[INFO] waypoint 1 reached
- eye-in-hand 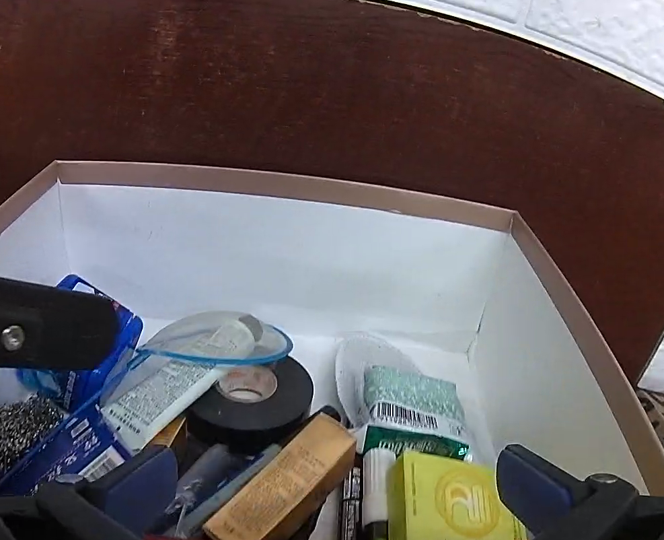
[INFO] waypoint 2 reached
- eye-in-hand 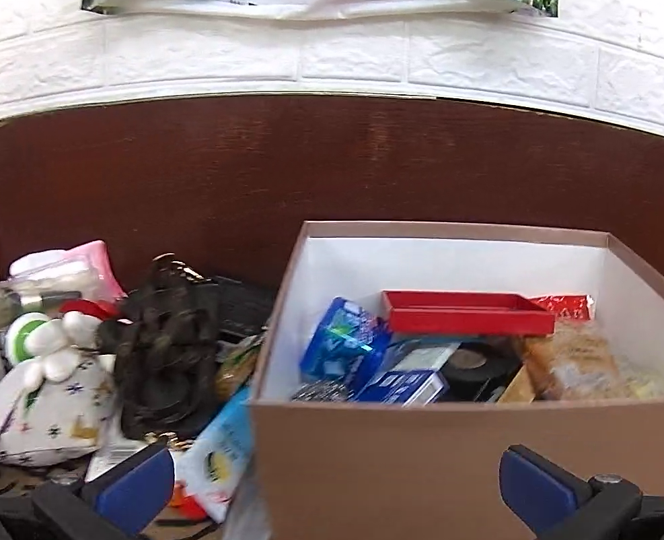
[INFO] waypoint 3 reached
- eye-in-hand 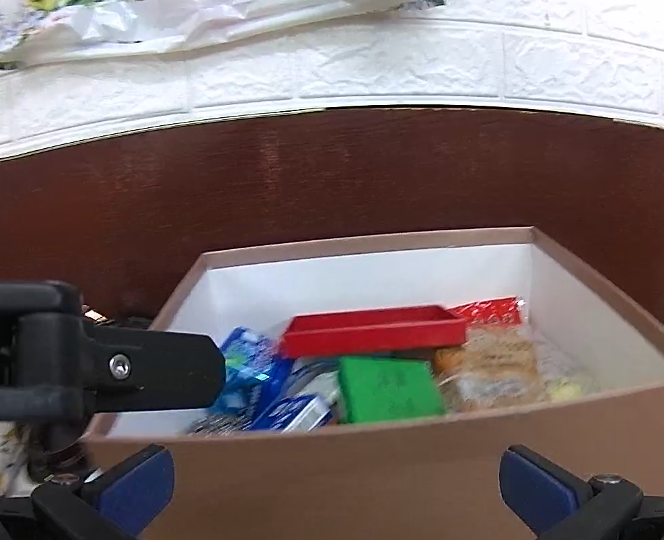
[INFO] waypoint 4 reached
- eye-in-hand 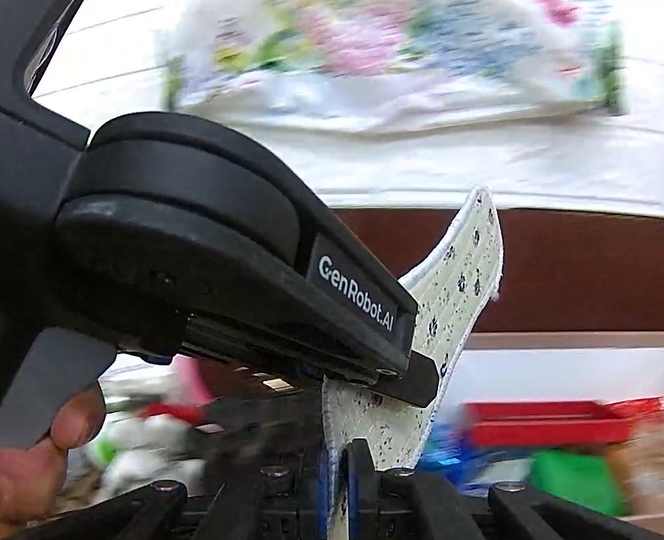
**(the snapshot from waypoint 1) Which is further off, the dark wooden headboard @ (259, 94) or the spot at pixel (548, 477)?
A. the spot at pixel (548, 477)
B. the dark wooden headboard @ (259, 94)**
B. the dark wooden headboard @ (259, 94)

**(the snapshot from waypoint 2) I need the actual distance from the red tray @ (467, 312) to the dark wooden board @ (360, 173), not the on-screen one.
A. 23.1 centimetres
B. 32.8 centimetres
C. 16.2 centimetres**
C. 16.2 centimetres

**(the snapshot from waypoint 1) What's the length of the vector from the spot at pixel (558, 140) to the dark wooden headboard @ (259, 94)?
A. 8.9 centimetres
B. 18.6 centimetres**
B. 18.6 centimetres

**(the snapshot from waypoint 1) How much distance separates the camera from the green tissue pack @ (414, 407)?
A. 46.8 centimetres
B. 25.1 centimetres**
B. 25.1 centimetres

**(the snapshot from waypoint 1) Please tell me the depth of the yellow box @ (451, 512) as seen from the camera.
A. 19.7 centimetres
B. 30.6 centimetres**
A. 19.7 centimetres

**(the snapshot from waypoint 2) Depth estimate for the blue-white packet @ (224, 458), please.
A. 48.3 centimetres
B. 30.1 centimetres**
B. 30.1 centimetres

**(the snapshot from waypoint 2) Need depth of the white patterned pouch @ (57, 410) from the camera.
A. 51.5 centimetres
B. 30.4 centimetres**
B. 30.4 centimetres

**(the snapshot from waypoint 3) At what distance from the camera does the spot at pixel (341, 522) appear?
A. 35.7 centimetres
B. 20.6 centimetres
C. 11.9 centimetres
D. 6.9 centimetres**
B. 20.6 centimetres

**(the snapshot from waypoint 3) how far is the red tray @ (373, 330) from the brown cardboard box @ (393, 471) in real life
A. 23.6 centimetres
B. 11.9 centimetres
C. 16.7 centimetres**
C. 16.7 centimetres

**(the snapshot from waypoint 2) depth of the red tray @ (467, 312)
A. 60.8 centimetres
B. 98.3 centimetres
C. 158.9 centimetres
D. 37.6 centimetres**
D. 37.6 centimetres

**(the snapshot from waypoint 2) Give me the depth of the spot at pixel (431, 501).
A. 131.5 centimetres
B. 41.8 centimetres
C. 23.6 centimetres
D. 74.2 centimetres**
C. 23.6 centimetres

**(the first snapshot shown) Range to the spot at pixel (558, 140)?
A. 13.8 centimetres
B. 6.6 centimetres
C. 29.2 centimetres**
C. 29.2 centimetres

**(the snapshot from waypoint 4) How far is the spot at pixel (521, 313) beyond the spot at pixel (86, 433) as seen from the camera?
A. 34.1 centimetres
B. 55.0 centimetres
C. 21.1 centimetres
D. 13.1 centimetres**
A. 34.1 centimetres

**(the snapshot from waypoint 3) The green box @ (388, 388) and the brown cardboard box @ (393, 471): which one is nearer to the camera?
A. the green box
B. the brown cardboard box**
B. the brown cardboard box

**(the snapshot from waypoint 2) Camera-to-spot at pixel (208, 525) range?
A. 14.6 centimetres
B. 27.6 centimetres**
B. 27.6 centimetres

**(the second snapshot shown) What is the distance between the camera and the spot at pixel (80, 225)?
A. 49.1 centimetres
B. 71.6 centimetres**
A. 49.1 centimetres

